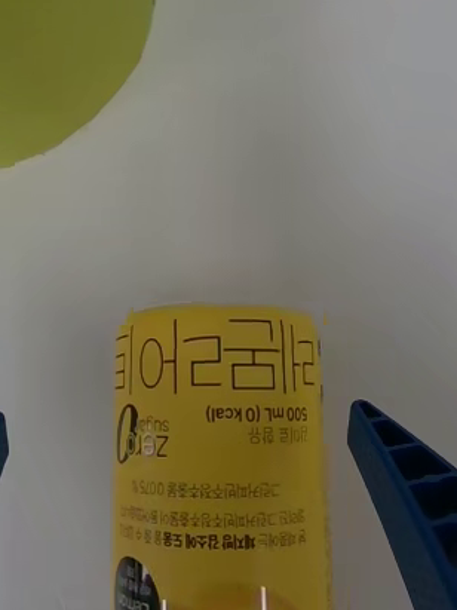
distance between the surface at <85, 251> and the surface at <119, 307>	0.029 m
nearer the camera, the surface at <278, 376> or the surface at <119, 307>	The surface at <278, 376>
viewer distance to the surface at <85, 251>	0.238 m
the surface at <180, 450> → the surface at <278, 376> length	0.033 m
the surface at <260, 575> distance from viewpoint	0.150 m
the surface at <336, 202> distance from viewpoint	0.225 m
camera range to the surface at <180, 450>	0.154 m
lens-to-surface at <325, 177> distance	0.228 m
